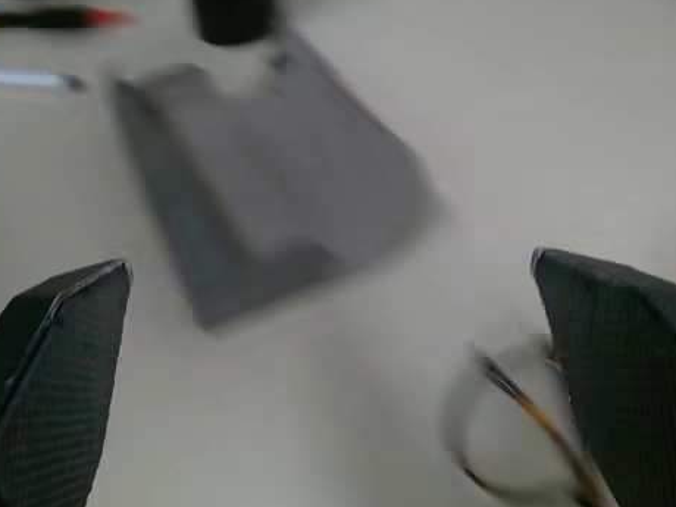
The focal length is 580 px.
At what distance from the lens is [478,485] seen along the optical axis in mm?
190

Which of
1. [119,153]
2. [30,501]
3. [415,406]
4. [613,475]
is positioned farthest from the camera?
[119,153]

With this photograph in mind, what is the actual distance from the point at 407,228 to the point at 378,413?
9.1 centimetres

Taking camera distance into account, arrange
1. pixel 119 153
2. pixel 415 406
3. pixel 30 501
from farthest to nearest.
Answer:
pixel 119 153, pixel 415 406, pixel 30 501

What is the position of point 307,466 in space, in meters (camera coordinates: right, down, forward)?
(-0.010, 0.070, 0.191)

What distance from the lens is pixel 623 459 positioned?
8.0cm

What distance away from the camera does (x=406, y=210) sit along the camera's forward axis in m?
0.272

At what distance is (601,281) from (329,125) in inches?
9.62

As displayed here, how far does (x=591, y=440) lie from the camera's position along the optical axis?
89 mm

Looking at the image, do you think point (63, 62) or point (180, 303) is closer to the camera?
point (180, 303)

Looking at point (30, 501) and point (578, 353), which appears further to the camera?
point (578, 353)

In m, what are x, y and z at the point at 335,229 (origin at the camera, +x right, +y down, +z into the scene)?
(-0.001, -0.011, 0.263)

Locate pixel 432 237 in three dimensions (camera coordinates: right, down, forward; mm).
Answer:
(41, -7, 260)

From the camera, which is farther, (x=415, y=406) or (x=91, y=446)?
(x=415, y=406)

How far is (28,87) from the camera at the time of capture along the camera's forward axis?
33.7 centimetres

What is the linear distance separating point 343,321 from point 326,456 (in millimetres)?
55

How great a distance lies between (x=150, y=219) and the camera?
26.3cm

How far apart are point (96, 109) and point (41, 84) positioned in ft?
0.166

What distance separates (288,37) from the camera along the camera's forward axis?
14.89 inches

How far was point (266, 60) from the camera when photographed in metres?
0.358

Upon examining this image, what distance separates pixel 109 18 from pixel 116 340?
375 mm

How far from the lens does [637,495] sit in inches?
3.06

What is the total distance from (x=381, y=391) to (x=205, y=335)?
7.0 centimetres
